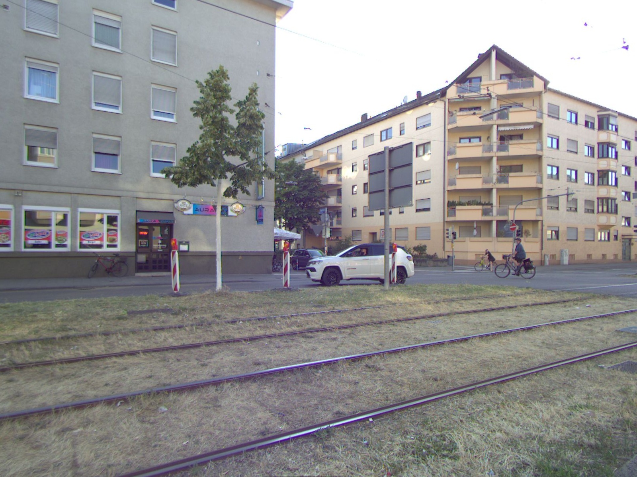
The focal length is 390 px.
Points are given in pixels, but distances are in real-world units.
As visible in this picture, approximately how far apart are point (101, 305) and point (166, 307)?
131 cm

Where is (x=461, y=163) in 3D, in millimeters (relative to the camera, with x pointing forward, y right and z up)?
(38360, 13771, 6938)

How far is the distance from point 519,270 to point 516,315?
13854 mm

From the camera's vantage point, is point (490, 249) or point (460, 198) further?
point (460, 198)

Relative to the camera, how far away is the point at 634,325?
7020 mm

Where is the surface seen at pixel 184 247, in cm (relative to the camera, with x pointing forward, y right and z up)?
(1955, -678, -46)

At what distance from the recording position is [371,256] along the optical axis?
15.5m

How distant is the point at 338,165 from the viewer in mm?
53276

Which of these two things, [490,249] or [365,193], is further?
[490,249]

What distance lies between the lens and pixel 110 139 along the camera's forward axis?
1788 centimetres

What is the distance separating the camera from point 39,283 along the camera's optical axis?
13981 mm

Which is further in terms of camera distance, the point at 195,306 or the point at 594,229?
the point at 594,229

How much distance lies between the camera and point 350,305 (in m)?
8.69

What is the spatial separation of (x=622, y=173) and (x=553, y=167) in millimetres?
13566

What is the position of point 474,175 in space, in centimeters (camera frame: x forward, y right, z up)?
(3595, 1411, 552)

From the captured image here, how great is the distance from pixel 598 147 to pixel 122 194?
151ft

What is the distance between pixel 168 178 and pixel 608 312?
33.0ft

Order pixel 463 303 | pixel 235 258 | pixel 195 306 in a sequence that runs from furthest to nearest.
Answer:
pixel 235 258, pixel 463 303, pixel 195 306

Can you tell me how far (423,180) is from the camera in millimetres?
40260

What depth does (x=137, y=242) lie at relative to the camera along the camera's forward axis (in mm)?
18681

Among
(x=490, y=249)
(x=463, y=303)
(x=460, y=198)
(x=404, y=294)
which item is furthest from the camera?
(x=460, y=198)

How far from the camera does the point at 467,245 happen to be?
35999 mm

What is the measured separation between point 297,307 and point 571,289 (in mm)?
9141
